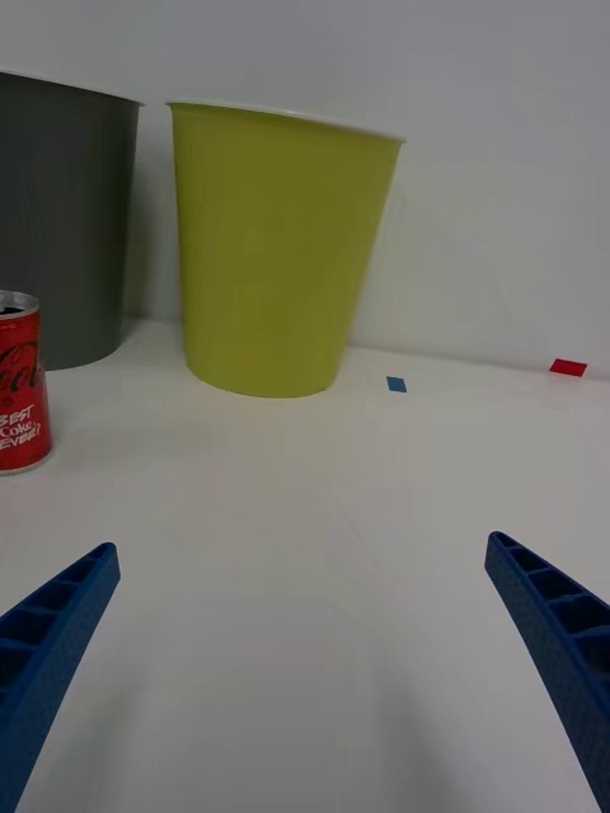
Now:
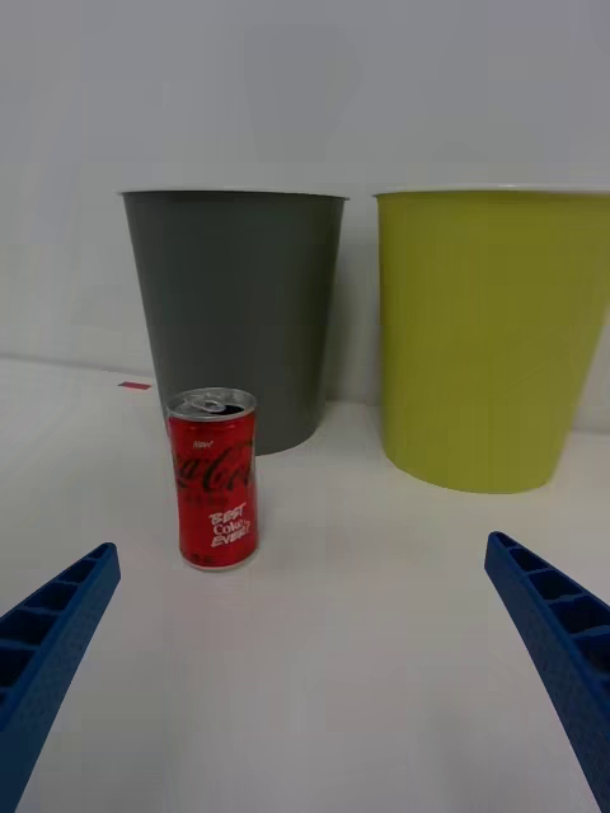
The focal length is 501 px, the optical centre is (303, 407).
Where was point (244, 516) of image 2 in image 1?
[33, 418]
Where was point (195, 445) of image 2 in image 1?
out of view
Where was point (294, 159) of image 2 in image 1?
[84, 49]
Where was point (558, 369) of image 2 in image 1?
[333, 288]
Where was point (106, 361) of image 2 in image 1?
out of view
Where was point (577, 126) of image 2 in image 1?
[360, 68]
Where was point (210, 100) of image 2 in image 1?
out of view
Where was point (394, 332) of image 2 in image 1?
[190, 247]
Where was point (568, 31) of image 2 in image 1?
out of view
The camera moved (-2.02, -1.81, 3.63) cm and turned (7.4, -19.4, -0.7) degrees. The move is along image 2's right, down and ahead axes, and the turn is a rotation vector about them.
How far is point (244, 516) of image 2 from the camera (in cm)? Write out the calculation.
In image 1: (33, 418)
Lens distortion: small
With the camera's turn undone = (33, 418) rotated by (-7.4, 19.4, 0.7) degrees = (222, 477)
Parallax in y = 477 - 516 = -39 px
Pixels from centre = 477 - 407 = 70 px
Depth = (focal length * move down - pixels from centre * move ahead) / parallax = (501 * (-1.81) - 70 * 3.63) / (-39) = (-906.81 - 254.1) / (-39) = -1160.91 / (-39) = 29.8 cm
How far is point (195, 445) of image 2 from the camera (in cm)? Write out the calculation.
In image 1: out of view, so can't triangulate
Depth by eye ~ 27.4 cm
